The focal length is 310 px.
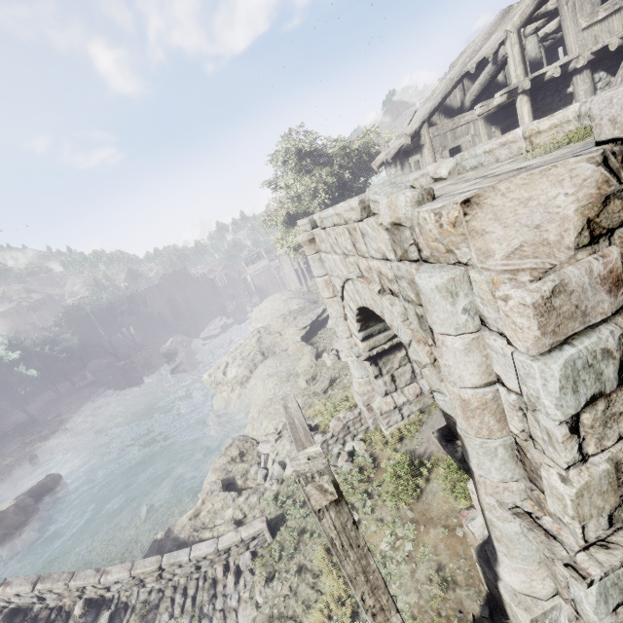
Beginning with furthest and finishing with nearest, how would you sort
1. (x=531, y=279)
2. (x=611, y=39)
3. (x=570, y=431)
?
1. (x=611, y=39)
2. (x=570, y=431)
3. (x=531, y=279)

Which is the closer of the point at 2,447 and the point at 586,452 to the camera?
the point at 586,452

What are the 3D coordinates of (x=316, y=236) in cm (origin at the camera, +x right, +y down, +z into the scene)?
(13, -187, 771)

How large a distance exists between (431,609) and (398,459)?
114 inches

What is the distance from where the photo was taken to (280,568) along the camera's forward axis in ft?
25.0

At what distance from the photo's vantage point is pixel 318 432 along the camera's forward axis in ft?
36.0

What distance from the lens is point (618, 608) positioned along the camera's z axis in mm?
3324

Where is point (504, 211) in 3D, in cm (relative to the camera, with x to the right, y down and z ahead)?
(154, -79, 247)

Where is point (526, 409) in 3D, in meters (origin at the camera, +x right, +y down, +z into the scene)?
(1.98, 0.90, 2.87)

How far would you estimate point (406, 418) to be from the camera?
8.83 metres

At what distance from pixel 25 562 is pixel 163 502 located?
7511 mm

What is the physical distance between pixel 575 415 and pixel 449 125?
14.5m

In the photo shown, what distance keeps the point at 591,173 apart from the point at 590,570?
3.39m

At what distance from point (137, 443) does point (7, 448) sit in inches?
635

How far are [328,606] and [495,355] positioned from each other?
21.6 ft

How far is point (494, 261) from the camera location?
2539mm

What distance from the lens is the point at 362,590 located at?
2.77 m

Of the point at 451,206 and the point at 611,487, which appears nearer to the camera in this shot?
the point at 451,206

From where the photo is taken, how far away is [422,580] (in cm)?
546

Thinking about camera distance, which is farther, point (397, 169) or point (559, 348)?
point (397, 169)

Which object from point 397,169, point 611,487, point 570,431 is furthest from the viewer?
point 397,169

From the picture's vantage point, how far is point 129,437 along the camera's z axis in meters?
24.3

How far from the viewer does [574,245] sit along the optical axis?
2.24 meters
